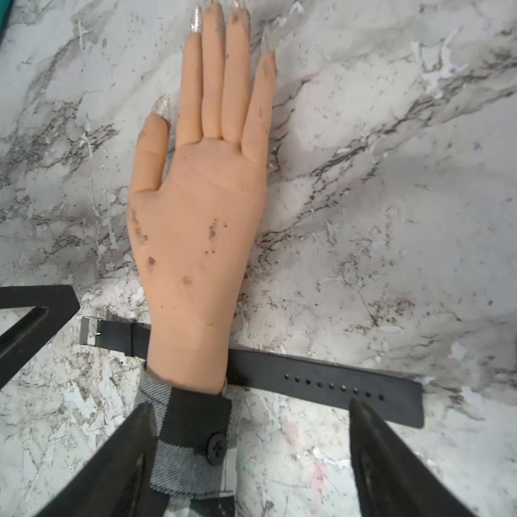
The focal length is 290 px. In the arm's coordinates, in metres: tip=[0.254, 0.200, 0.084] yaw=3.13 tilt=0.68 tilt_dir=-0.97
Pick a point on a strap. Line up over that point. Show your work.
Strap: at (315, 381)
Going straight down, the gripper lands at: (302, 364)
Error right in the image ≈ 0.007 m
Error up in the image ≈ -0.007 m
Image right, in the arm's axes = (cos(yaw), sin(yaw)) = (cos(3.13), sin(3.13)) = (-1.000, 0.012)
Image up, in the arm's axes = (-sin(yaw), cos(yaw)) = (-0.012, -1.000)
Move = error right * image right + error up * image up = 0.007 * (-1.000, 0.012) + (-0.007) * (-0.012, -1.000) = (-0.007, 0.007) m
Target = tip + move = (0.254, 0.200) + (-0.007, 0.007) = (0.247, 0.207) m
Distance to move = sqrt((-0.007)^2 + 0.007^2) = 0.010 m
Already lined up (within 0.02 m)? 0.010 < 0.02, so yes
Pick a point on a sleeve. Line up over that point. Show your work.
Sleeve: at (197, 418)
Going straight down, the gripper lands at: (302, 364)
Error right in the image ≈ -0.041 m
Error up in the image ≈ -0.019 m
Image right, in the arm's axes = (cos(yaw), sin(yaw)) = (cos(3.13), sin(3.13)) = (-1.000, 0.012)
Image up, in the arm's axes = (-sin(yaw), cos(yaw)) = (-0.012, -1.000)
Move = error right * image right + error up * image up = -0.041 * (-1.000, 0.012) + (-0.019) * (-0.012, -1.000) = (0.041, 0.019) m
Target = tip + move = (0.254, 0.200) + (0.041, 0.019) = (0.295, 0.219) m
Distance to move = sqrt(0.041^2 + 0.019^2) = 0.045 m
Already lined up (within 0.02 m)? 0.045 >= 0.02, so no
